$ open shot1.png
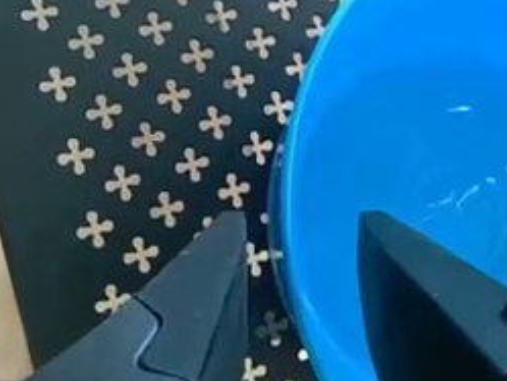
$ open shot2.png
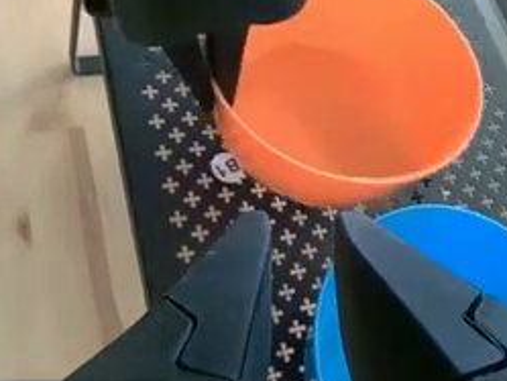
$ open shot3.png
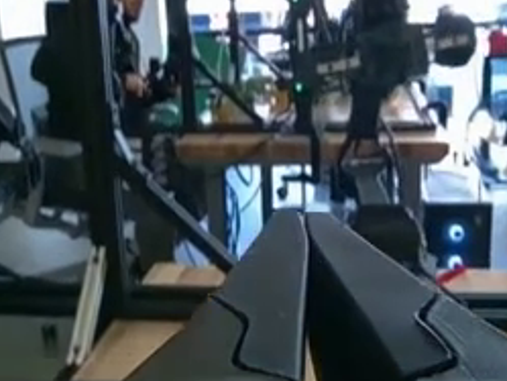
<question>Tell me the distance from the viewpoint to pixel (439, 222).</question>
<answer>256.8 cm</answer>
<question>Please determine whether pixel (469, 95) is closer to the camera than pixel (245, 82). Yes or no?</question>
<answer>no</answer>
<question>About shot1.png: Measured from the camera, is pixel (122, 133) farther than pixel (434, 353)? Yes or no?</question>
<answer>yes</answer>
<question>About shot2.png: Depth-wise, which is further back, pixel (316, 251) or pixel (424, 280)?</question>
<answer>pixel (316, 251)</answer>
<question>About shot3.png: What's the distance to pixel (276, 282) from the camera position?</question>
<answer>8.1 cm</answer>
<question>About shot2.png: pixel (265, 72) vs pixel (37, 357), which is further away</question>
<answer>pixel (37, 357)</answer>
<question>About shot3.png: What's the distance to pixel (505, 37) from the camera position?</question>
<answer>420.9 cm</answer>
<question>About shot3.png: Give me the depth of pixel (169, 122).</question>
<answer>209.7 cm</answer>
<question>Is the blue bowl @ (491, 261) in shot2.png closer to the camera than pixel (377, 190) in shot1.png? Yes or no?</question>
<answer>no</answer>
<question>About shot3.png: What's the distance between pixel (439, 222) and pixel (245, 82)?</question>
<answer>102.5 cm</answer>
